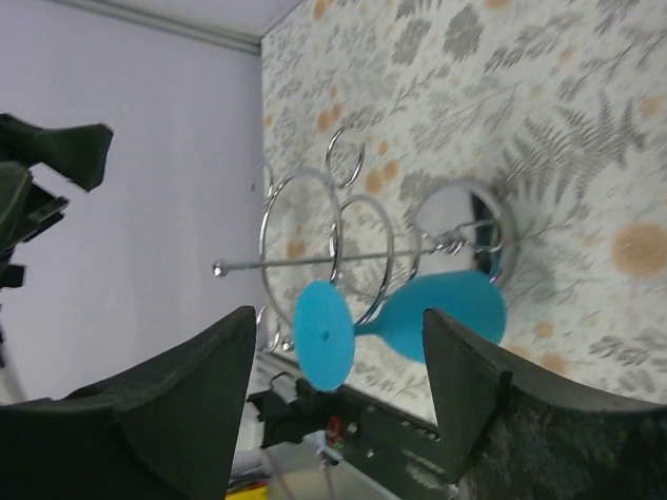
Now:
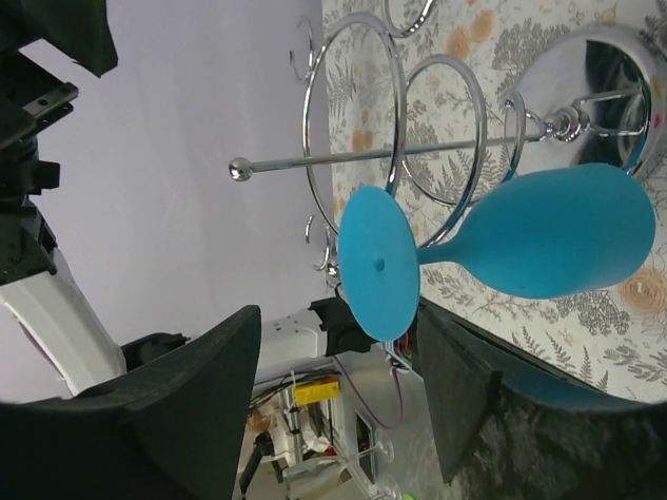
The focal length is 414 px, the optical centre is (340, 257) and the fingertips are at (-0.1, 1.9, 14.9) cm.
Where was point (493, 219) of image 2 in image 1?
[405, 303]
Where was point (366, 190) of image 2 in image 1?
[317, 283]
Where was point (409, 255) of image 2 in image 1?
[347, 328]
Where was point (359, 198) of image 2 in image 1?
[310, 288]
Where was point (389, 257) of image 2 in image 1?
[332, 331]
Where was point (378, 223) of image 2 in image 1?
[324, 305]
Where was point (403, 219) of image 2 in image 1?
[342, 302]
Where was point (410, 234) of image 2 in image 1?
[348, 314]
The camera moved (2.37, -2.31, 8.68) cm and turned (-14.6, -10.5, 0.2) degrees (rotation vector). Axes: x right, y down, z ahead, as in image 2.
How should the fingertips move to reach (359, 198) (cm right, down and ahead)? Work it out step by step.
In image 1: (310, 288)
Lens distortion: small
With the camera's turn undone = (310, 288) rotated by (14.6, 10.5, -0.2) degrees = (387, 181)
Disparity in x = 387 - 359 = 28 px
Pixels from centre = 387 - 340 = 47 px
Depth = (focal length * move right - pixels from centre * move ahead) / disparity = (414 * 2.37 - 47 * 8.68) / 28 = (981.18 - 407.96) / 28 = 573.22 / 28 = 20.5 cm
Right of the camera = (x - centre x) * depth / focal length = (359 - 340) * 20.5 / 414 = 0.9 cm
Down from the camera = (y - centre y) * depth / focal length = (198 - 257) * 20.5 / 414 = -2.9 cm
From the fingertips = (right, down, depth) - fingertips = (0.9, -2.9, 20.5) - (-0.1, 1.9, 14.9) = (1.0, -4.8, 5.6) cm
Between the fingers? no
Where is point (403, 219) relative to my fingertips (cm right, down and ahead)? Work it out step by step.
In image 1: (342, 302)
Lens distortion: small
With the camera's turn undone = (342, 302) rotated by (14.6, 10.5, -0.2) degrees = (419, 195)
Disparity in y = 195 - 219 = -24 px
Pixels from centre = 195 - 257 = -62 px
Depth = (focal length * move down - pixels from centre * move ahead) / disparity = (414 * (-2.31) - (-62) * 8.68) / (-24) = (-956.34 - (-538.16)) / (-24) = -418.18 / (-24) = 17.4 cm
Right of the camera = (x - centre x) * depth / focal length = (403 - 340) * 17.4 / 414 = 2.6 cm
Down from the camera = (y - centre y) * depth / focal length = (219 - 257) * 17.4 / 414 = -1.6 cm
From the fingertips = (right, down, depth) - fingertips = (2.6, -1.6, 17.4) - (-0.1, 1.9, 14.9) = (2.7, -3.5, 2.5) cm
Between the fingers? no
